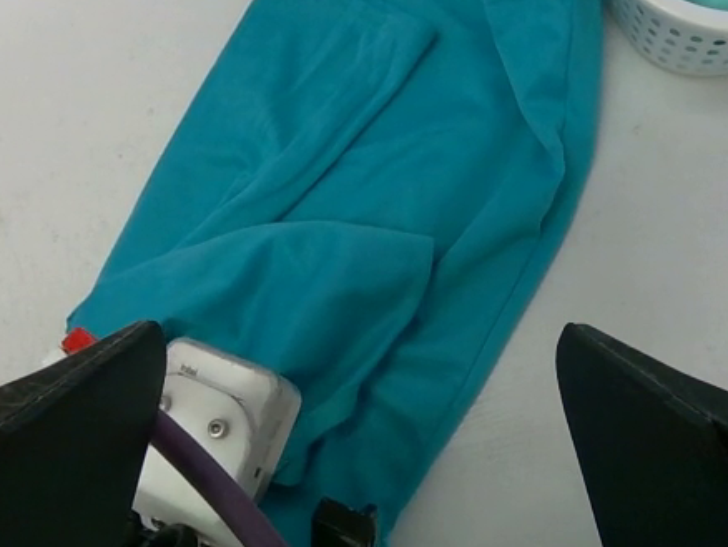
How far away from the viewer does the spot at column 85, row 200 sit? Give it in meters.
I'd estimate 0.457m.
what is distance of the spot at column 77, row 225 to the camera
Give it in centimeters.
It's about 45.3cm away.
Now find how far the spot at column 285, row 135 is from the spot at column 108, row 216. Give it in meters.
Around 0.135m.
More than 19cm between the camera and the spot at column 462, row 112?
Yes.
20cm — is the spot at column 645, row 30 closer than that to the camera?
No.
